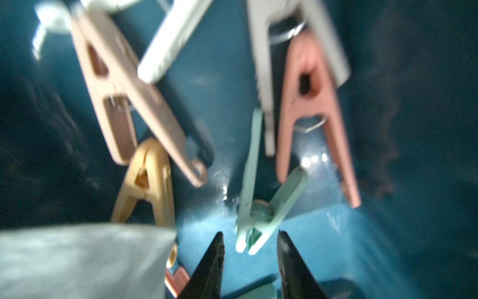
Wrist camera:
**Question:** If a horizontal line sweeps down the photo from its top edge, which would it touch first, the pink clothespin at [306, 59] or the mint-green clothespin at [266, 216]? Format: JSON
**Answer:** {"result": "the pink clothespin"}

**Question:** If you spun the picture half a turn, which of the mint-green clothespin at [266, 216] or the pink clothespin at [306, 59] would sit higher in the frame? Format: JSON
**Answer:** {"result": "the mint-green clothespin"}

